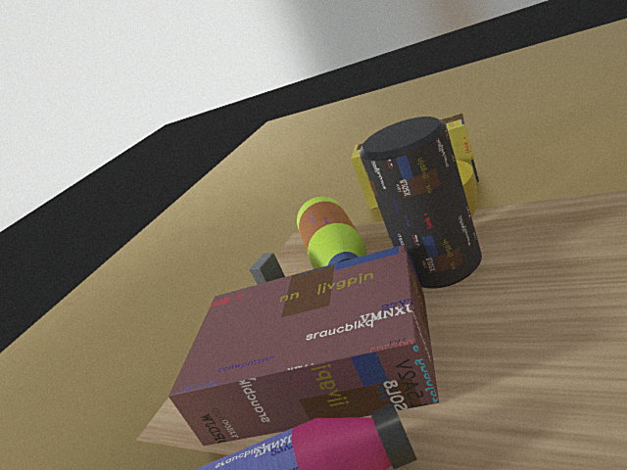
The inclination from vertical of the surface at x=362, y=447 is 45°.
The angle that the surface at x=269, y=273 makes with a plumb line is 0°.
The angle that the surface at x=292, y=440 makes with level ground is 6°.
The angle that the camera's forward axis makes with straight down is 65°.
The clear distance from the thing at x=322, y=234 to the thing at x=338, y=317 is 15 millimetres.
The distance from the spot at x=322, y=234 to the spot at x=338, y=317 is 126 millimetres.
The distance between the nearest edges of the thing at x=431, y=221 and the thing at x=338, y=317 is 6 millimetres.
